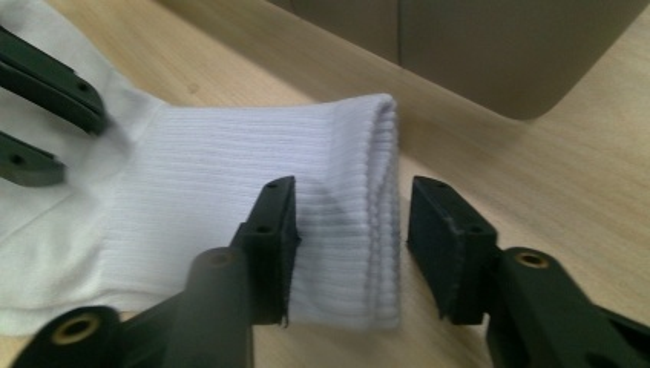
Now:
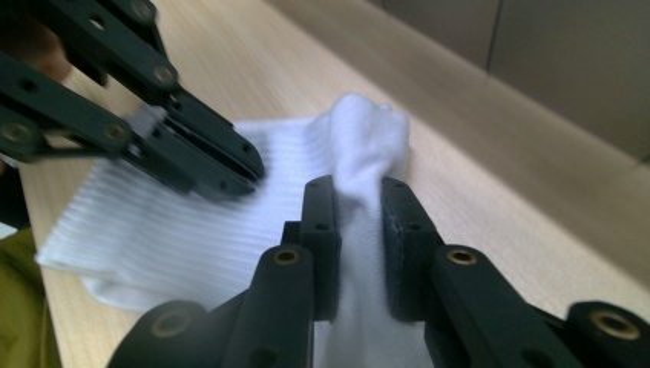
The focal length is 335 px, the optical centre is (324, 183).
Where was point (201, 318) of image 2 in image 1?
on the gripper
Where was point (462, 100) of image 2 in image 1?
[279, 40]
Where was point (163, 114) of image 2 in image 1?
moved
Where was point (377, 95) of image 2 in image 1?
[213, 45]
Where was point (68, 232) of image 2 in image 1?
out of view
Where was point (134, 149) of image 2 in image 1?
moved
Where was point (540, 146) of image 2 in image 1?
[335, 65]
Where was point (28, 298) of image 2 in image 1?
out of view
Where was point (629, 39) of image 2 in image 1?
out of view
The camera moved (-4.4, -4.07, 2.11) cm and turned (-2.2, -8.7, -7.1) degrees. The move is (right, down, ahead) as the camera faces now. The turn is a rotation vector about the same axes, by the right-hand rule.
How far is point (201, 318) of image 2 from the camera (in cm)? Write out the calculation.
In image 1: it moves with the camera, so can't triangulate
Depth by eye ≈ 5.5 cm
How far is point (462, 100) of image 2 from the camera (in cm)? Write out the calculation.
In image 1: (279, 40)
Lens distortion: small
Corrected for the turn = (279, 40) rotated by (2.2, 8.7, 7.1) degrees = (349, 24)
Shift in x = 349 − 462 = -113 px
Pixels from centre = 349 − 324 = 25 px
Depth = (focal length × move right − pixels from centre × move ahead) / shift = (335 × (-4.4) − 25 × 2.11) / (-113) = (-1474 − 52.75) / (-113) = -1526.75 / (-113) = 13.5 cm
